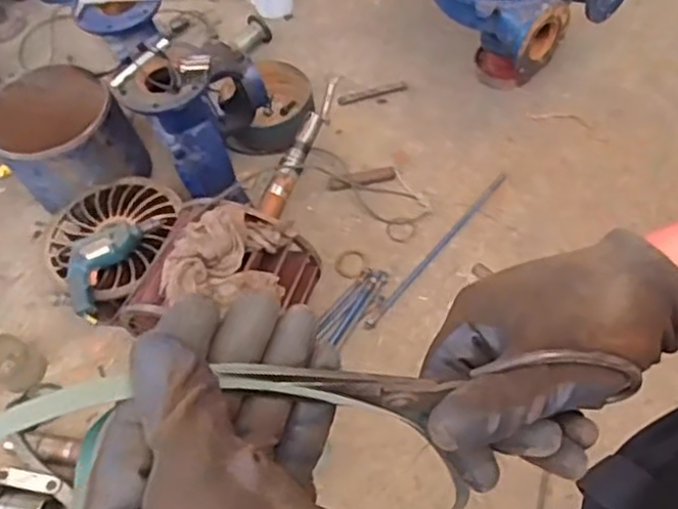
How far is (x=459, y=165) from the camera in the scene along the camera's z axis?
1851 mm

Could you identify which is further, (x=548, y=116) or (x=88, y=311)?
(x=548, y=116)

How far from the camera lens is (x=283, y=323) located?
29.7 centimetres

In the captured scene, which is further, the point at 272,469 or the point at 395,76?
the point at 395,76

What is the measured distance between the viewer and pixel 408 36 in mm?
2096

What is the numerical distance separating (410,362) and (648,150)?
86.8 cm

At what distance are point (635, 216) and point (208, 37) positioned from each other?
4.512 ft

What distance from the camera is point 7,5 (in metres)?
2.338

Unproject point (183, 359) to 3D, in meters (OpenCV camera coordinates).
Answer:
(-0.055, 0.038, 0.263)

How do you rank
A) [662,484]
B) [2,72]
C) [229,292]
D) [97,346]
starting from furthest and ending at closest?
[2,72] → [97,346] → [229,292] → [662,484]

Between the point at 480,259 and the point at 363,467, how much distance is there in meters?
0.566

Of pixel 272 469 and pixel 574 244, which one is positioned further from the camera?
pixel 574 244

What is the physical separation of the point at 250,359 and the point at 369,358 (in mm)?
1347

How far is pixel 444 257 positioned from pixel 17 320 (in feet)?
3.385

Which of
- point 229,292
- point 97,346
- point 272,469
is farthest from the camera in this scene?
point 97,346

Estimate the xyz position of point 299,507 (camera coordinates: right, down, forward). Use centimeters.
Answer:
(-1.2, 8.4, 23.7)

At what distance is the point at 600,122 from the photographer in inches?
73.19

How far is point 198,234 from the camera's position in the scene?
4.497ft

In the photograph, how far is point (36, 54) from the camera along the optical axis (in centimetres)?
225.9

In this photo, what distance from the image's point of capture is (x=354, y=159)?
1.859 meters

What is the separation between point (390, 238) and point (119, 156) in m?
0.690

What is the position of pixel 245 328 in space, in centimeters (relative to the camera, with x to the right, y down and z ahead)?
(-3.6, 3.0, 29.3)

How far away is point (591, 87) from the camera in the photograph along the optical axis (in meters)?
1.919
